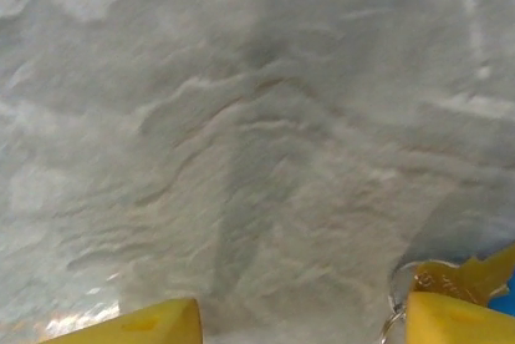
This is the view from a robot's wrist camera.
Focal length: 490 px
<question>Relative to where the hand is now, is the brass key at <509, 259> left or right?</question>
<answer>right</answer>
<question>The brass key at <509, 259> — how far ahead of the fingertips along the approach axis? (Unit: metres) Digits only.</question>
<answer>0.005</answer>
